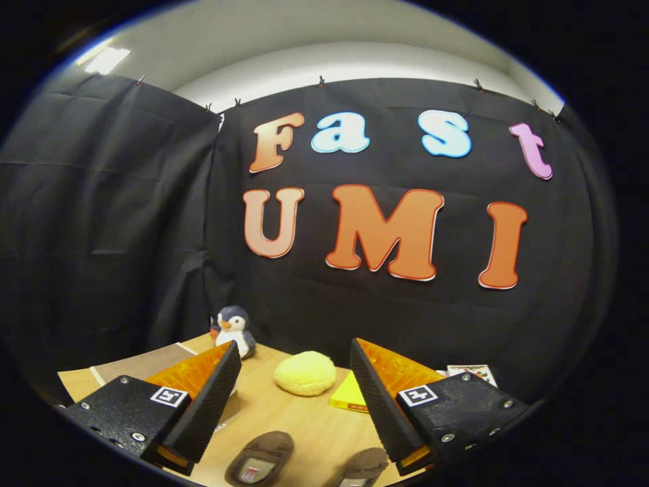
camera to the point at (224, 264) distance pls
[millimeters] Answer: 1019 mm
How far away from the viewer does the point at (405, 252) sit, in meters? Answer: 0.668 m
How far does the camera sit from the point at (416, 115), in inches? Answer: 26.2 in
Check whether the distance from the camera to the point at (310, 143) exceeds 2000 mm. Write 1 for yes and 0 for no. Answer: 0
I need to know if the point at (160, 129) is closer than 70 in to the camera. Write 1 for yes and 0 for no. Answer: 1
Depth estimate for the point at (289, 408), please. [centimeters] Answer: 40.7 cm
